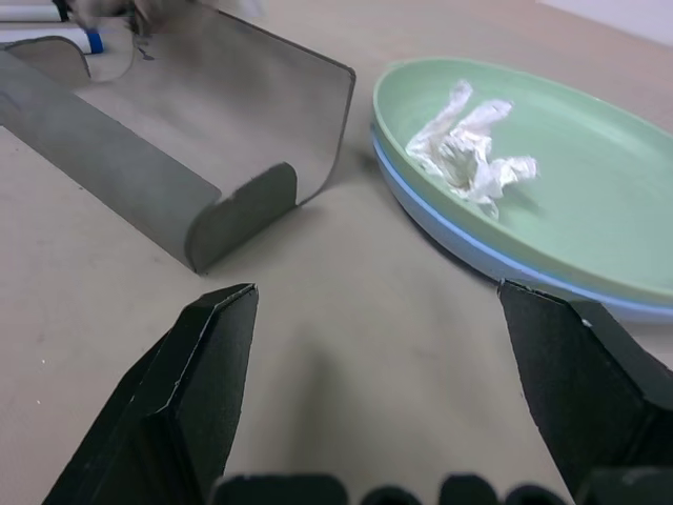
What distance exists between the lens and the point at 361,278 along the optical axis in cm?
16.3

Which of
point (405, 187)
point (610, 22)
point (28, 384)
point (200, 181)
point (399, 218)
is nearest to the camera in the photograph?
point (28, 384)

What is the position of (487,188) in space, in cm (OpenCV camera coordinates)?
(6.4, -2.7, 17.0)

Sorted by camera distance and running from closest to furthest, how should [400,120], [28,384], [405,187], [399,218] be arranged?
1. [28,384]
2. [405,187]
3. [399,218]
4. [400,120]

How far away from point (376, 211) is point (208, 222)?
8.2 cm

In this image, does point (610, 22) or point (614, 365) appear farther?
point (610, 22)

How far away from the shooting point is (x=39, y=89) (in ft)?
0.547

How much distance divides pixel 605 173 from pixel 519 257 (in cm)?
15.5

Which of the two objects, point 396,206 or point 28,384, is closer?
point 28,384

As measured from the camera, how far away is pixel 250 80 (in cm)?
19.8

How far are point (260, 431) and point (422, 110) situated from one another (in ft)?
0.649

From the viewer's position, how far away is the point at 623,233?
0.681 ft

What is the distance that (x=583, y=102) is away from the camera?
262 millimetres

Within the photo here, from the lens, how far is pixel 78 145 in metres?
0.154

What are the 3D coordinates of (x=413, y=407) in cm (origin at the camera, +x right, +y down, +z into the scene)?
(2.6, 4.8, 12.9)

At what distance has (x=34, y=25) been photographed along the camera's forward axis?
260 millimetres

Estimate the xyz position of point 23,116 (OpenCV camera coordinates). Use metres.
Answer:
(-0.125, -0.056, 0.166)

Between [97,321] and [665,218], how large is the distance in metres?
0.276

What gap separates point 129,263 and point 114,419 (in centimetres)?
10.1

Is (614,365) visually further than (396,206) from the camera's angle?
No

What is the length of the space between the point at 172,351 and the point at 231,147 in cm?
15.4

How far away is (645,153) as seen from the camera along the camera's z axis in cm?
25.8

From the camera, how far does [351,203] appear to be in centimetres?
19.4
